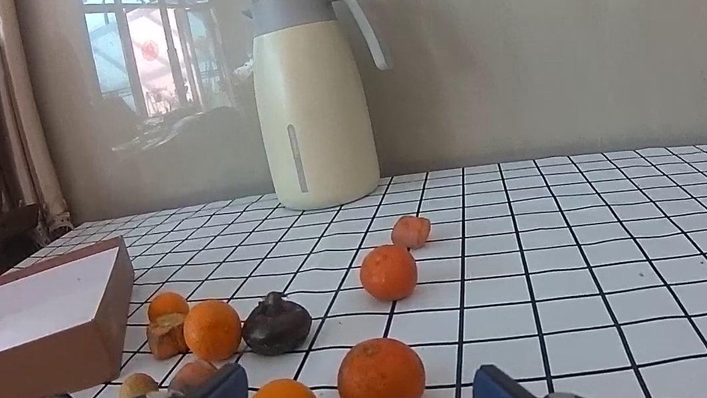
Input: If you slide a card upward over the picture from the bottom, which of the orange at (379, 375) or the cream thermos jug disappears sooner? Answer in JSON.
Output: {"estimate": "the orange"}
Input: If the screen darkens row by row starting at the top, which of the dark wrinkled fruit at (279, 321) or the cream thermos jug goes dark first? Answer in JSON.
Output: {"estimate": "the cream thermos jug"}
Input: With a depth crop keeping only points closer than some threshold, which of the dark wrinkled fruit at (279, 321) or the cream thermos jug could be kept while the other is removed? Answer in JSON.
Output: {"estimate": "the dark wrinkled fruit"}
